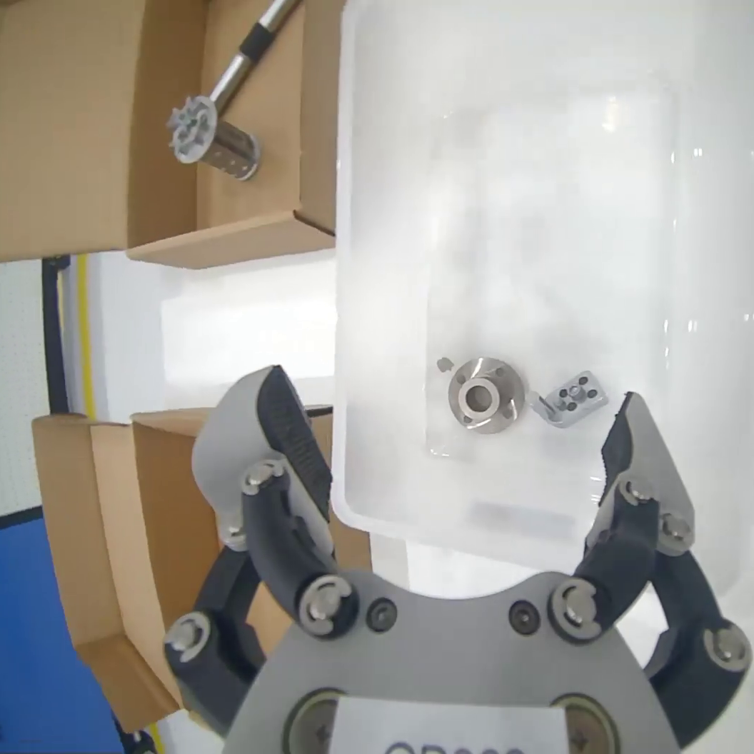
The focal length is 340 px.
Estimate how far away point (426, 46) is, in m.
0.244
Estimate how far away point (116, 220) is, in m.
0.285
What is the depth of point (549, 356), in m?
0.232
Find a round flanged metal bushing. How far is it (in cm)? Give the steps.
Position in the image: (485, 388)
Edge pixels: (448, 395), (524, 395)
Span in pixels = 524 − 448 = 76 px
Real span ≈ 5.3 cm
Distance = focal length × real span ÷ span in pixels = 340 × 5.3 ÷ 76 = 23.7 cm
